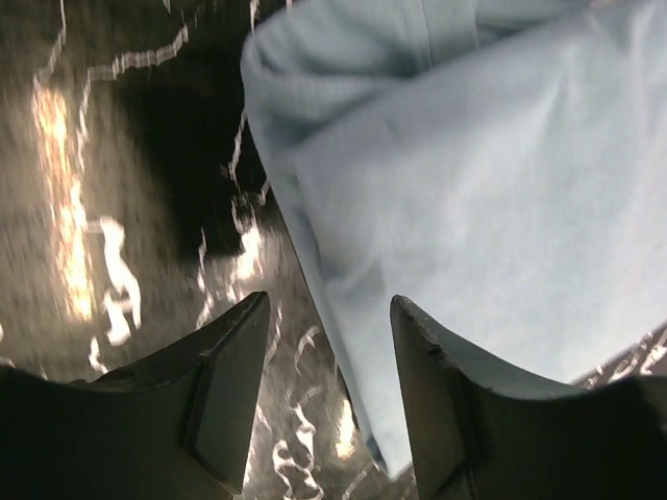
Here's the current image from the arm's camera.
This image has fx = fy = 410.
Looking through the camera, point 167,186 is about 0.144 m away.
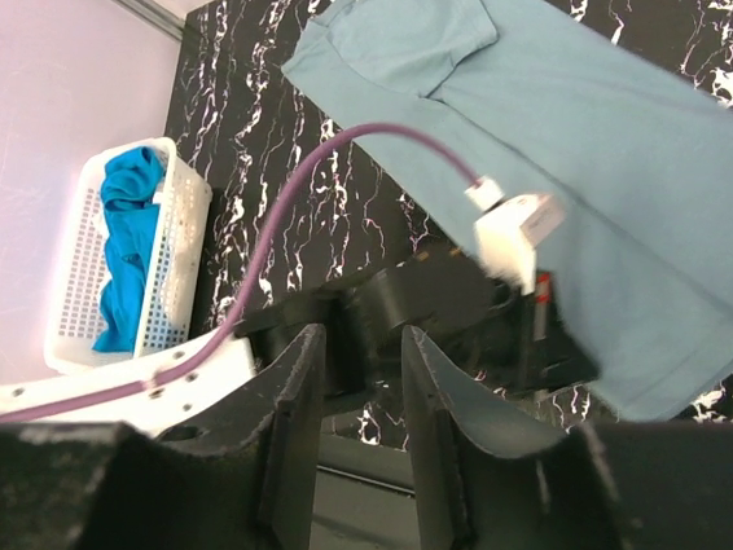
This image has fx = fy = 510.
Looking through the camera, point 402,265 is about 0.290 m away.
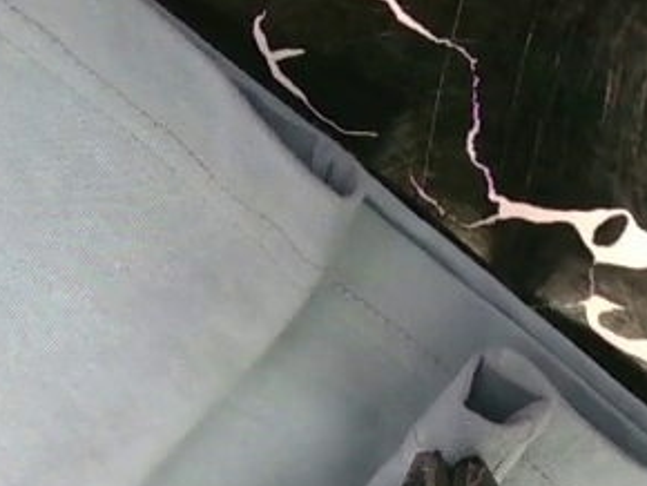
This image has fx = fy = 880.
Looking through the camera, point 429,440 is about 0.161 m away.
